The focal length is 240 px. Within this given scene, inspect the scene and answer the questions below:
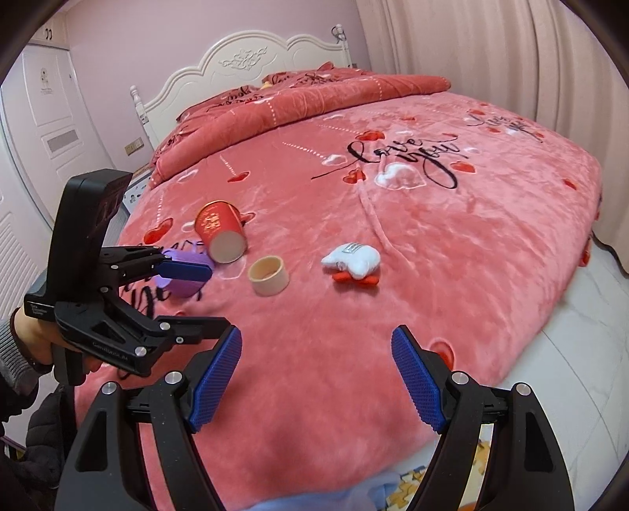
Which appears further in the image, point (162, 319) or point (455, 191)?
point (455, 191)

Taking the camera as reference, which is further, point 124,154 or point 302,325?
point 124,154

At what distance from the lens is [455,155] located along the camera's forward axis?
0.431 m

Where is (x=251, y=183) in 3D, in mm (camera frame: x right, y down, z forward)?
(-134, -182, 500)

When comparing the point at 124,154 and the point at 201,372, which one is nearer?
the point at 201,372

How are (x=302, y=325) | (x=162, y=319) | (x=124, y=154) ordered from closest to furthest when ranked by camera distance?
(x=162, y=319) < (x=302, y=325) < (x=124, y=154)

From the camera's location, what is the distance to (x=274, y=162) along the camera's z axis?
0.558 meters

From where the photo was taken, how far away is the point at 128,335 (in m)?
0.110

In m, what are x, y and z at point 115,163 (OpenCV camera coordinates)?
(-1.669, -0.871, 1.403)

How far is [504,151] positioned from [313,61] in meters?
1.965

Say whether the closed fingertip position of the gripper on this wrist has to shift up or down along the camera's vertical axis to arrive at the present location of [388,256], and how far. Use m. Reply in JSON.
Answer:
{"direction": "up", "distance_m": 0.048}

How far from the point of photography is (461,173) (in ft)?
1.226

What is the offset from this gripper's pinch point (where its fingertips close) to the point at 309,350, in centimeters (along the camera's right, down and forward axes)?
(-0.5, 4.1, 8.7)

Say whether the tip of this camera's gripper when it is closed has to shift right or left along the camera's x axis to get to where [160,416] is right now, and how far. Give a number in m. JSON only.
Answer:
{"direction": "left", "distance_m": 0.050}

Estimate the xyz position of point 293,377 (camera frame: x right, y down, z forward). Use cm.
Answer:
(-1.7, 9.9, 20.2)

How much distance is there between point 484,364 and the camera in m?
0.182

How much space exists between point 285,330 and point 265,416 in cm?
8.7

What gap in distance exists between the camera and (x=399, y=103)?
0.863 m

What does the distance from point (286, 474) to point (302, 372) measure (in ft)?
0.333

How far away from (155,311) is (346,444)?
0.300 meters

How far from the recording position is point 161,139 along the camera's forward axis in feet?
4.894

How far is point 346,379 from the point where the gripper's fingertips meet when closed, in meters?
0.093

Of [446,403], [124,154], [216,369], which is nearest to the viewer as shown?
[446,403]

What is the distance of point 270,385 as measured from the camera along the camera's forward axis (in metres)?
0.199

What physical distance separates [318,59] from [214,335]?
236.1 centimetres

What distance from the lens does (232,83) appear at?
1.465 m

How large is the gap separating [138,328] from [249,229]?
27.2 cm
